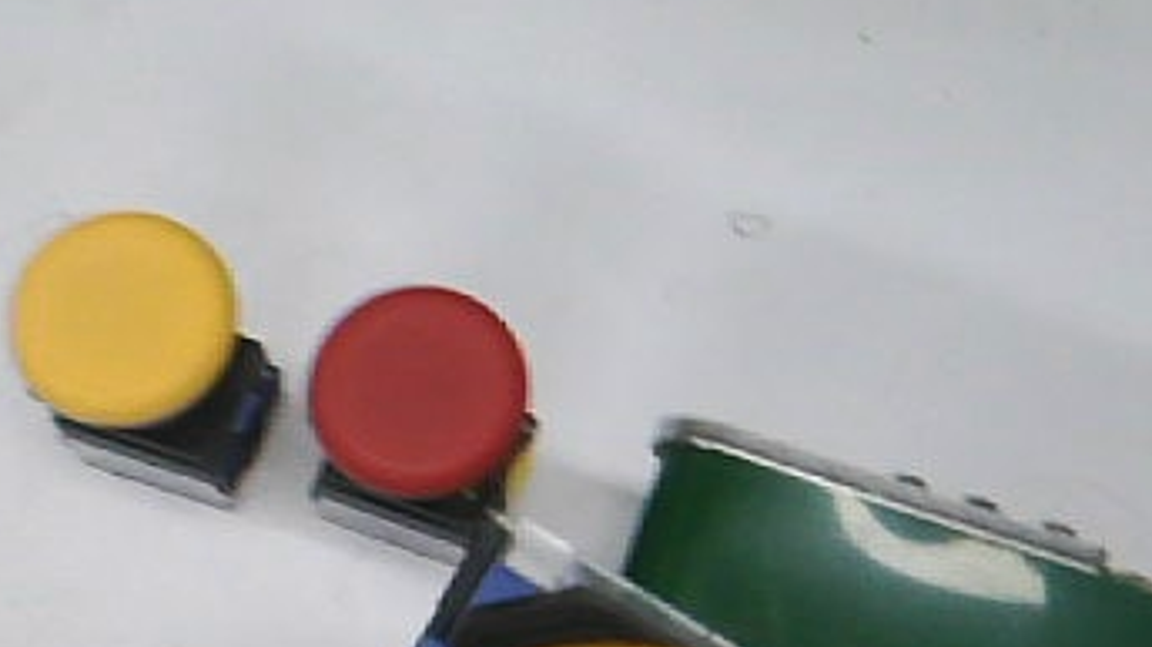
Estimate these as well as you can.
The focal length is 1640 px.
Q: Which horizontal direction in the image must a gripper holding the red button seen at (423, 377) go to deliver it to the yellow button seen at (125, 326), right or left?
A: left
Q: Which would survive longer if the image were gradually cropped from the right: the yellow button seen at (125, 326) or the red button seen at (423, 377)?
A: the yellow button
